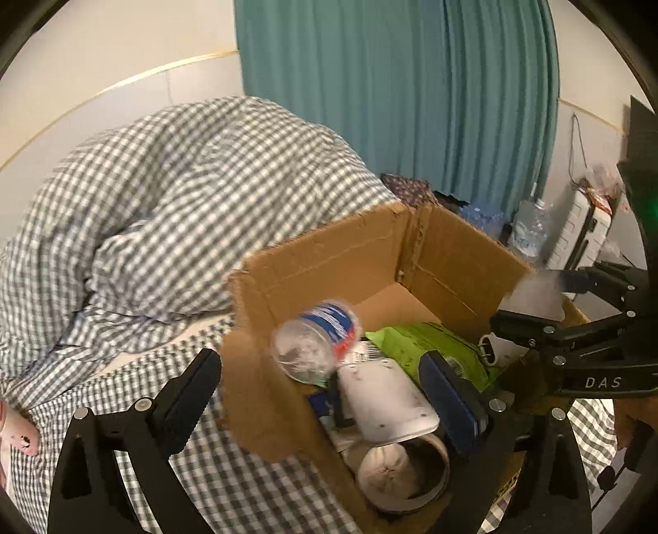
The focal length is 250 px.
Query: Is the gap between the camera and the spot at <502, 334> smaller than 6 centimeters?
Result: no
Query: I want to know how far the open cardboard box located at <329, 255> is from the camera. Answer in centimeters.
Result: 29.1 centimeters
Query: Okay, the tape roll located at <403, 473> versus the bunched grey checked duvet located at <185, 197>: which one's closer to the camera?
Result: the tape roll
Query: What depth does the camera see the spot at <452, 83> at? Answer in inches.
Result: 51.8 inches
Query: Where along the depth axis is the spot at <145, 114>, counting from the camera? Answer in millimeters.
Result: 703 millimeters
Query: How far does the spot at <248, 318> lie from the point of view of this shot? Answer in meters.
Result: 0.196 meters
